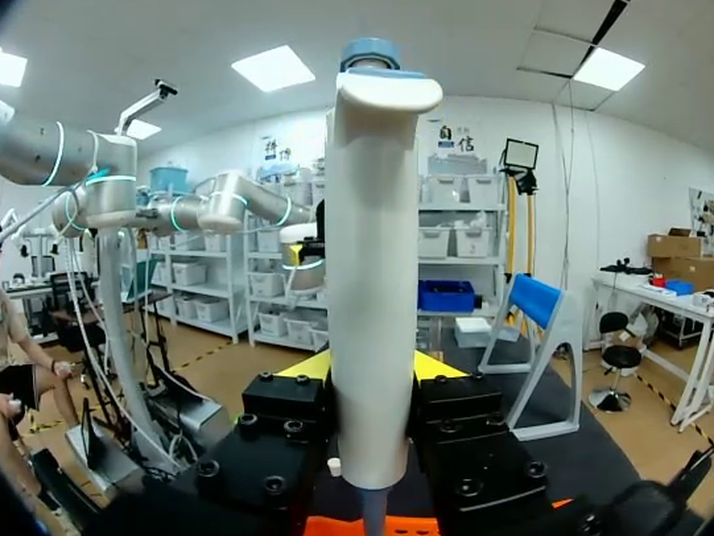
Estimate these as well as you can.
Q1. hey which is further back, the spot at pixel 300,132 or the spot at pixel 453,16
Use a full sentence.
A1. From the camera's viewpoint, the farther of the spot at pixel 300,132 and the spot at pixel 453,16 is the spot at pixel 300,132.

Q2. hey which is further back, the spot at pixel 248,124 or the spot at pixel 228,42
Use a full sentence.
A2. From the camera's viewpoint, the farther of the spot at pixel 248,124 and the spot at pixel 228,42 is the spot at pixel 248,124.

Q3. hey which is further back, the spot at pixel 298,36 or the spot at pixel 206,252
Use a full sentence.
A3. From the camera's viewpoint, the farther of the spot at pixel 298,36 and the spot at pixel 206,252 is the spot at pixel 206,252.

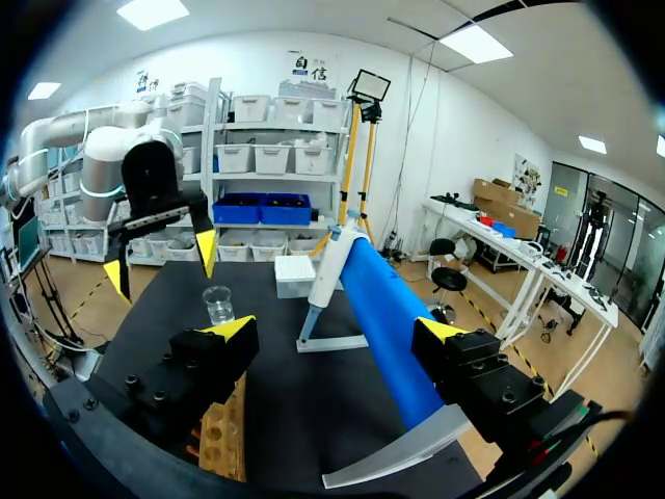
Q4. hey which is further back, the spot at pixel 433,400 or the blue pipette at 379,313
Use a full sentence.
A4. From the camera's viewpoint, the farther of the spot at pixel 433,400 and the blue pipette at 379,313 is the blue pipette at 379,313.

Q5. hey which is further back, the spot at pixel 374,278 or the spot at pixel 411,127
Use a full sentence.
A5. From the camera's viewpoint, the farther of the spot at pixel 374,278 and the spot at pixel 411,127 is the spot at pixel 411,127.

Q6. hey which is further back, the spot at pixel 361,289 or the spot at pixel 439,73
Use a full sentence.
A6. From the camera's viewpoint, the farther of the spot at pixel 361,289 and the spot at pixel 439,73 is the spot at pixel 439,73.

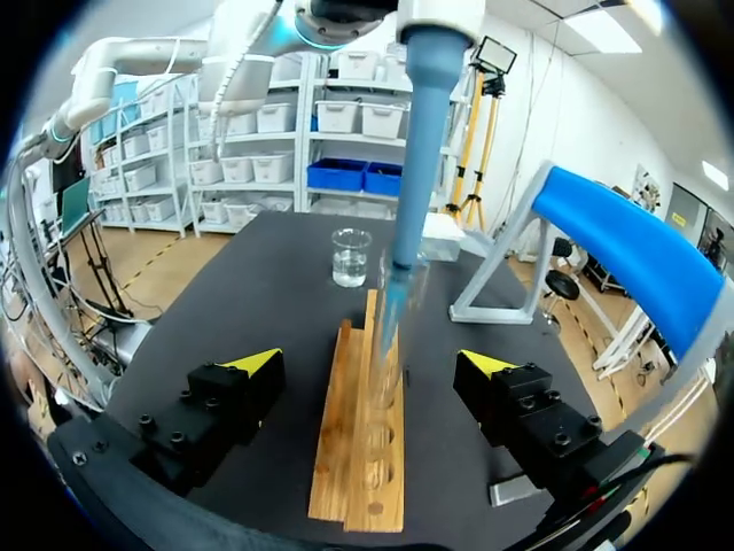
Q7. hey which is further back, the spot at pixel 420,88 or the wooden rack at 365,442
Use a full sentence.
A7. From the camera's viewpoint, the farther of the spot at pixel 420,88 and the wooden rack at 365,442 is the wooden rack at 365,442.

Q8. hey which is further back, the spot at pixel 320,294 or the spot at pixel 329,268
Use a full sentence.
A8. From the camera's viewpoint, the farther of the spot at pixel 320,294 and the spot at pixel 329,268 is the spot at pixel 329,268.

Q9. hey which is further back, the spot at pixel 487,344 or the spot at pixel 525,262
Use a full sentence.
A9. From the camera's viewpoint, the farther of the spot at pixel 487,344 and the spot at pixel 525,262 is the spot at pixel 525,262.

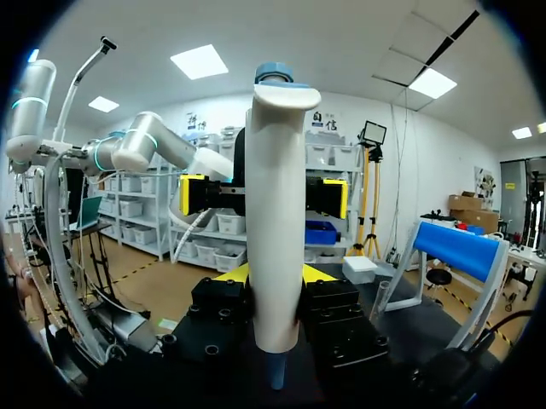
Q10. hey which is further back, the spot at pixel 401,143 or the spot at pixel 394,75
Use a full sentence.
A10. From the camera's viewpoint, the farther of the spot at pixel 401,143 and the spot at pixel 394,75 is the spot at pixel 401,143.

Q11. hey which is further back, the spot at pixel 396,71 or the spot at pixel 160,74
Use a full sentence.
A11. From the camera's viewpoint, the farther of the spot at pixel 396,71 and the spot at pixel 160,74 is the spot at pixel 160,74.

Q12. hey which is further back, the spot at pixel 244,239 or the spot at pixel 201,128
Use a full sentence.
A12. From the camera's viewpoint, the farther of the spot at pixel 244,239 and the spot at pixel 201,128 is the spot at pixel 201,128.

